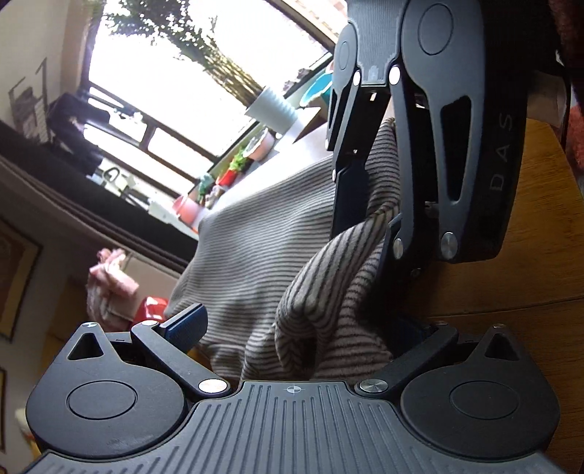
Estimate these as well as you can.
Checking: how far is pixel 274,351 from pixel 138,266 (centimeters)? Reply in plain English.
Measured point to point, pixel 274,351 and pixel 138,266 are 95.3 cm apart.
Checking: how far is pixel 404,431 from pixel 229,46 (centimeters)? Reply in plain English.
Measured point to point, pixel 404,431 and pixel 229,46 are 237.1 cm apart.
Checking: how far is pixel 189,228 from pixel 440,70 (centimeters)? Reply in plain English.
Measured point to point, pixel 189,228 and pixel 440,70 are 203.2 cm apart.
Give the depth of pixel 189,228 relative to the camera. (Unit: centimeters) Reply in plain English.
From where the picture was taken, pixel 189,228 is about 192.1 cm away.
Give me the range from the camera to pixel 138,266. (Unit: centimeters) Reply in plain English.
Pixel 138,266 sits 90.8 cm from the camera.
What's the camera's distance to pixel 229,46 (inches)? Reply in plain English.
Measured from the camera, pixel 229,46 is 67.8 in away.
